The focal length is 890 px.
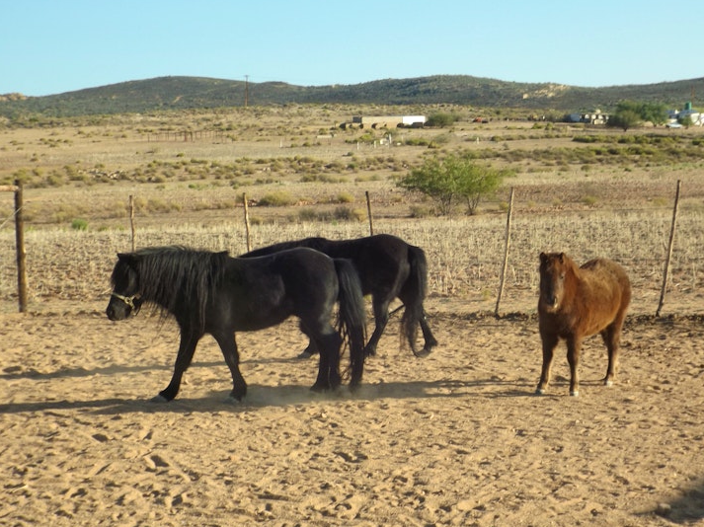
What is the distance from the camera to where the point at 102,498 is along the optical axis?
20.0ft

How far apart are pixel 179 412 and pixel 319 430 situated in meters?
1.42

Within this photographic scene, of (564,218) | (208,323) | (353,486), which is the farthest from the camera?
(564,218)

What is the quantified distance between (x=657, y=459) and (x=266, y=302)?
3.68 metres

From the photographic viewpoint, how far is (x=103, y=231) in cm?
2329

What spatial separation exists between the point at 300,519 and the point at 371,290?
424 centimetres

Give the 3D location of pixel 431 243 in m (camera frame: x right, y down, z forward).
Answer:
(1.69, -0.43, 18.70)

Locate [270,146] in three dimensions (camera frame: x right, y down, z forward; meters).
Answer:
(-5.72, -8.17, 62.24)

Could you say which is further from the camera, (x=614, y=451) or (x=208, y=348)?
(x=208, y=348)

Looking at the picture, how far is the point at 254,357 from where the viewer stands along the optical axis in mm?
10164

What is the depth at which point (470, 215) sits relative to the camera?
2708 cm

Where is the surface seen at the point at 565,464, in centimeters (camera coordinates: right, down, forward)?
(156, 147, 647)

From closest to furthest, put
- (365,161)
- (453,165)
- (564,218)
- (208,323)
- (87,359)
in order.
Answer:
(208,323) → (87,359) → (564,218) → (453,165) → (365,161)

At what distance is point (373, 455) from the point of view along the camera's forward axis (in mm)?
6800

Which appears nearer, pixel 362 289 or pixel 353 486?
pixel 353 486

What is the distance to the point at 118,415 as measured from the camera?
7971 mm

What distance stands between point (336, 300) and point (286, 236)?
39.0 feet

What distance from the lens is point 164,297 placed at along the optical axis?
821cm

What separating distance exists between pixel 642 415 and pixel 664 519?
2.24 metres

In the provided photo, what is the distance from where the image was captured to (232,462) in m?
6.74

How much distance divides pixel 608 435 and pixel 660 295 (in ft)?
20.1

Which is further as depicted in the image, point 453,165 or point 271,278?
point 453,165

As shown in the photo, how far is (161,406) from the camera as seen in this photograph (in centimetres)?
827
